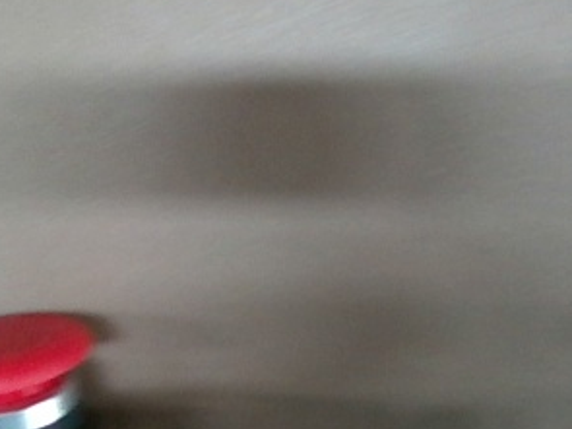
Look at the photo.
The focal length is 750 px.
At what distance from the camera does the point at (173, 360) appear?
Roughly 187mm
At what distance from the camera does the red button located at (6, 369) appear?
Roughly 161mm
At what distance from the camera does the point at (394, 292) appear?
Roughly 182mm
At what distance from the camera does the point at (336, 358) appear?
Roughly 185mm
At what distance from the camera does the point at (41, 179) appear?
Roughly 181mm
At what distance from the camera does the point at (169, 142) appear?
Roughly 178mm
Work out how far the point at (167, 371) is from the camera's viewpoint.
Roughly 188mm
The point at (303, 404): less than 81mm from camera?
No
